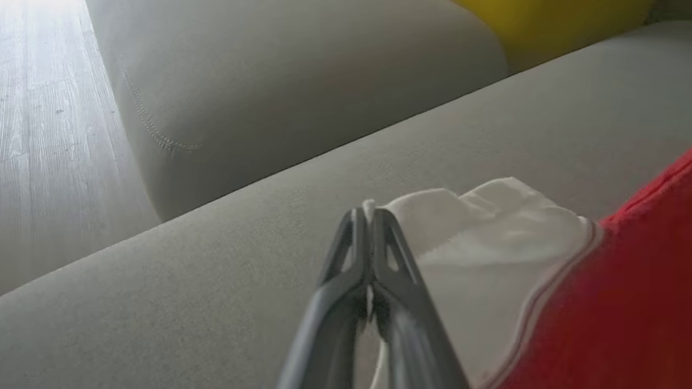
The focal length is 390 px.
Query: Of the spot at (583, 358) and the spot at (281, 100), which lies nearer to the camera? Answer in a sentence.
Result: It's the spot at (583, 358).
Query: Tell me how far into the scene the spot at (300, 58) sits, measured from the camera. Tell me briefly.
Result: 20.2 inches from the camera.
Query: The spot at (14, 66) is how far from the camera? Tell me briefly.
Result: Approximately 52.7 inches.
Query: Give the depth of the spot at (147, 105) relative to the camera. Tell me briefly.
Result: Estimated at 20.0 inches.
